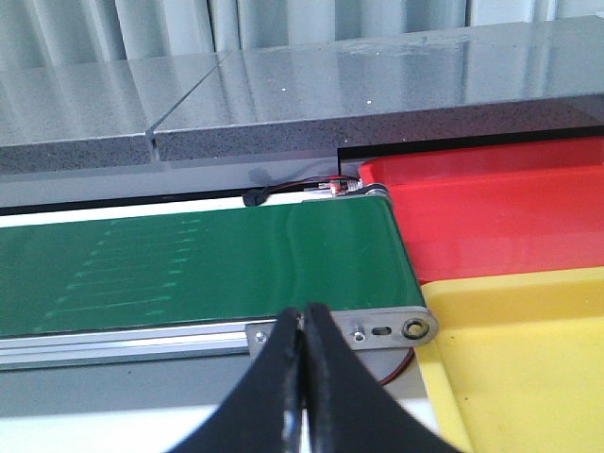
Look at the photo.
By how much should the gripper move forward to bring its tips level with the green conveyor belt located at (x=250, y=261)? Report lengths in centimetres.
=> ~21 centimetres
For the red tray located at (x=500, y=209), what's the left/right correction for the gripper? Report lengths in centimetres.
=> right by 21 centimetres
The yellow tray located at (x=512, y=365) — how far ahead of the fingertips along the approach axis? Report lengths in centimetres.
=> ~16 centimetres
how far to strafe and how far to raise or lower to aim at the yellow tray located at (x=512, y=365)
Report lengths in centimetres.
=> right by 14 centimetres / down by 14 centimetres
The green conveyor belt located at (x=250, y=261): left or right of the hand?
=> left
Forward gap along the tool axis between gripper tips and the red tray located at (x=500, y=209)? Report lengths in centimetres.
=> ~38 centimetres
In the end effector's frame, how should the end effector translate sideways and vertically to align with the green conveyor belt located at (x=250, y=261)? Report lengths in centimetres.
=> left by 4 centimetres / down by 8 centimetres
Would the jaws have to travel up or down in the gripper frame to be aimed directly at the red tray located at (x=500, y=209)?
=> down
